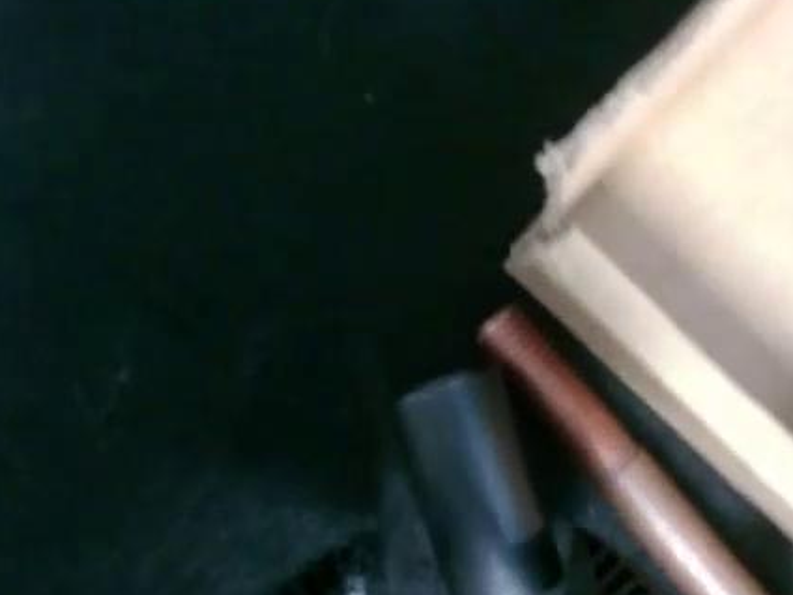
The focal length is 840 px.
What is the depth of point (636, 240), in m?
0.13
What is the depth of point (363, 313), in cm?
13.4
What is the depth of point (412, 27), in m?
0.13
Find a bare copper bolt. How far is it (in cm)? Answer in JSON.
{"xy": [653, 517], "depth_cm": 13.0}
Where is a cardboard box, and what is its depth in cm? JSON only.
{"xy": [681, 377], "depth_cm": 10.5}
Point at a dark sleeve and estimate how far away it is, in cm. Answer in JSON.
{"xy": [475, 494], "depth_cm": 12.1}
